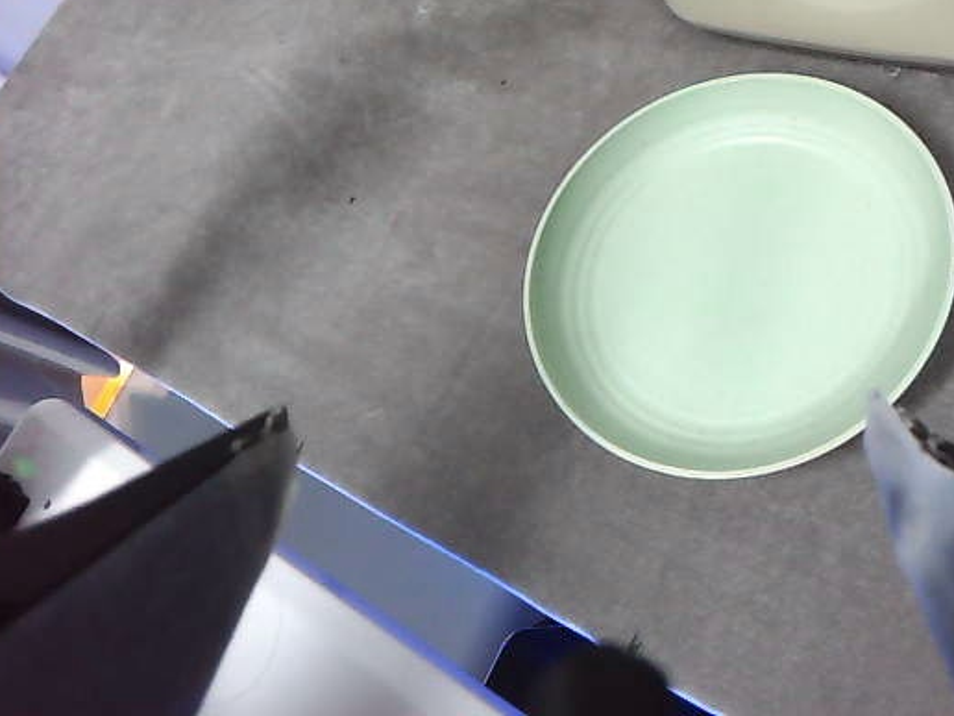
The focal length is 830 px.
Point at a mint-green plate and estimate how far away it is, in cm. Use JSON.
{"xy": [742, 267], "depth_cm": 38.8}
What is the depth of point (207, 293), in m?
0.537
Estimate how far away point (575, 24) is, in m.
0.505
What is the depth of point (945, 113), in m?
0.386
